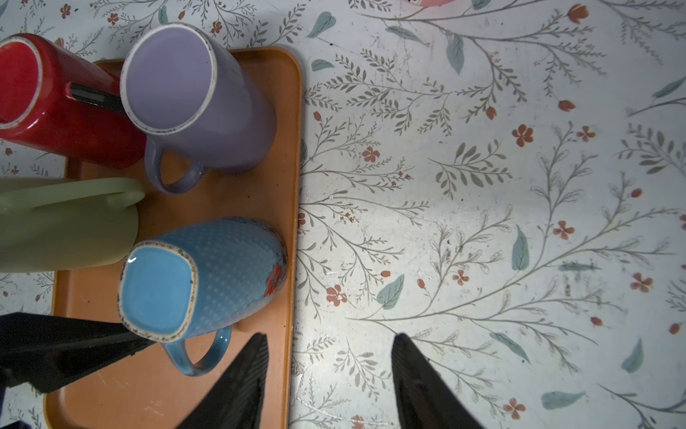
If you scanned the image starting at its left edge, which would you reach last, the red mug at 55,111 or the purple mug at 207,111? the purple mug
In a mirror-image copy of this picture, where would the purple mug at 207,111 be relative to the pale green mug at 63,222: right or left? left
